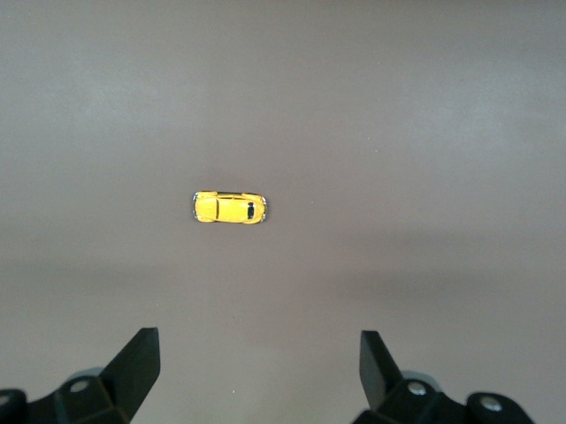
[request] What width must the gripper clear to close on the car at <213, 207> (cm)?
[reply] Approx. 4.5cm
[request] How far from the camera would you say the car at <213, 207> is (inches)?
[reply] Approx. 20.1in
